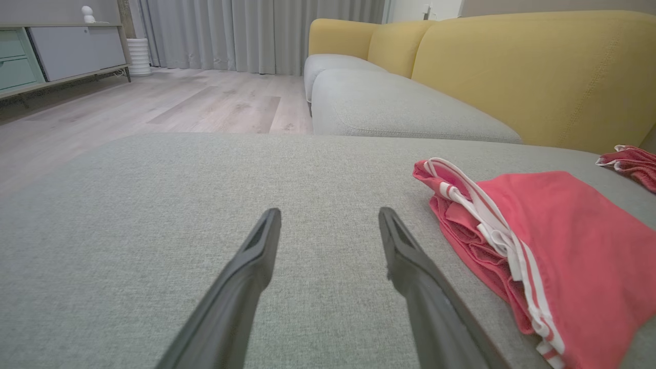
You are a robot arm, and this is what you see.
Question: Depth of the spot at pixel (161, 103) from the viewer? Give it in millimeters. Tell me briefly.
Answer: About 1799 millimetres from the camera.

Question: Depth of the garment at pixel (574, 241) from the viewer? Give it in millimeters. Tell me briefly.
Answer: About 198 millimetres from the camera.

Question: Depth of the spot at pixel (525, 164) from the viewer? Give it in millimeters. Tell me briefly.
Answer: About 374 millimetres from the camera.

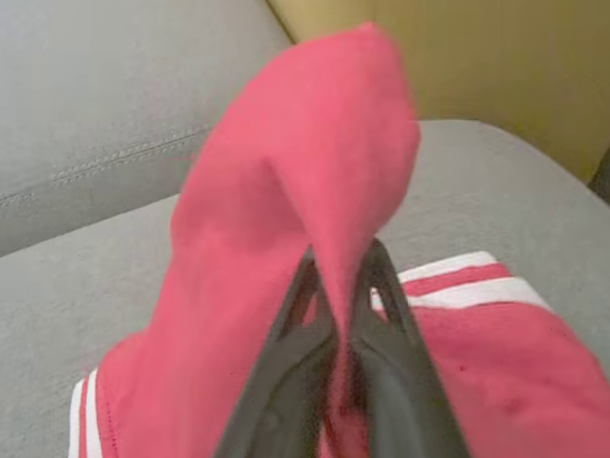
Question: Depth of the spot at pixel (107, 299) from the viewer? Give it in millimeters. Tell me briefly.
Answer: About 315 millimetres from the camera.

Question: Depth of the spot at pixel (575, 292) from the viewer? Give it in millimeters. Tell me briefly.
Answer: About 272 millimetres from the camera.

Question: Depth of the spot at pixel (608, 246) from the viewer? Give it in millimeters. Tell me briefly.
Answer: About 292 millimetres from the camera.

